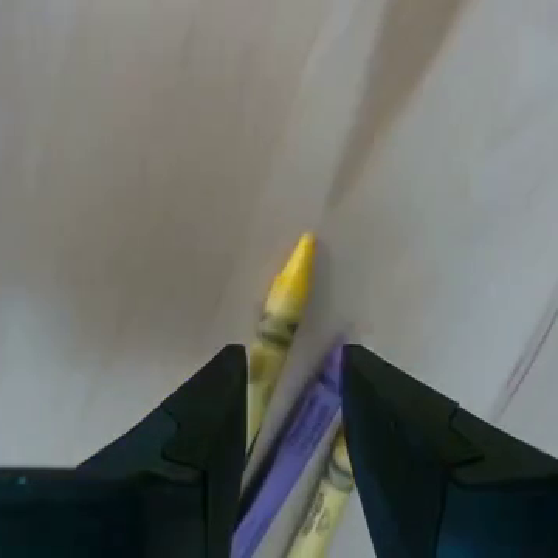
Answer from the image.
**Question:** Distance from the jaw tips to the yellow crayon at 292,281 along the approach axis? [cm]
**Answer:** approximately 0.6 cm

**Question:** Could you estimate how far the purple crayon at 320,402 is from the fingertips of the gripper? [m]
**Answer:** approximately 0.016 m

